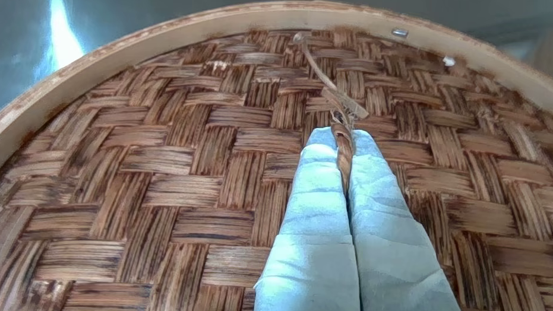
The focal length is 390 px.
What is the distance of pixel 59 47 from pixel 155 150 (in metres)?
0.258

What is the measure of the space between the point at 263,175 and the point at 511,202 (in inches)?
3.76

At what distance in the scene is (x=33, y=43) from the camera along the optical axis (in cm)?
34.2

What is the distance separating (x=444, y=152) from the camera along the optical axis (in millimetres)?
151

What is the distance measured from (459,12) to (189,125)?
0.346m

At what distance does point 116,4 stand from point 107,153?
26.1 centimetres

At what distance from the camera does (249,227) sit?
13.2 centimetres

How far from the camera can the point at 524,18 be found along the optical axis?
382 millimetres

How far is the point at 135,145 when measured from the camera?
148 mm

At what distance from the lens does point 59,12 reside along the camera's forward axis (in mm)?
352

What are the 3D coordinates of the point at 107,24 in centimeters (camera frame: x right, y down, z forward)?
(-14.8, -11.6, 35.1)

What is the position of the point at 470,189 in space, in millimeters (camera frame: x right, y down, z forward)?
(76, 13, 145)

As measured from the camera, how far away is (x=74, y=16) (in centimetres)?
35.1

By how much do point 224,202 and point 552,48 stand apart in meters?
0.257

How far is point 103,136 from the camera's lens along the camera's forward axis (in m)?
0.153

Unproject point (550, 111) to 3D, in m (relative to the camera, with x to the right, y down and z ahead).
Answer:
(0.124, -0.020, 0.164)

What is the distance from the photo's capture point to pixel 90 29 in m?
0.349

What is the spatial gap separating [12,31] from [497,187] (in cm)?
38.9
